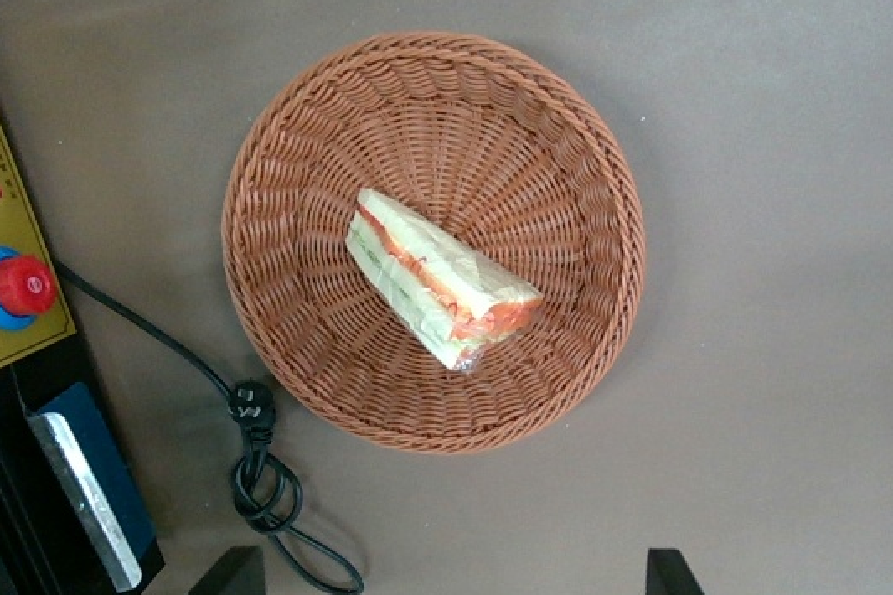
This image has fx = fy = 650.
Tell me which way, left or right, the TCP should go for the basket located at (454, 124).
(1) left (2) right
(1) left
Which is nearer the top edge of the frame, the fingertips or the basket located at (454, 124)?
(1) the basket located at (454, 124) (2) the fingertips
(1) the basket located at (454, 124)
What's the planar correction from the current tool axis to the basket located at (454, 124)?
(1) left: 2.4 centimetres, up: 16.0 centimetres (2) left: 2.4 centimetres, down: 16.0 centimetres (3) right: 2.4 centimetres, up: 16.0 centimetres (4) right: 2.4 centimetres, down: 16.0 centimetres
(1) left: 2.4 centimetres, up: 16.0 centimetres
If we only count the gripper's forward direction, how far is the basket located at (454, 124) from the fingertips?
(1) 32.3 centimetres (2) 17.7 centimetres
(1) 32.3 centimetres
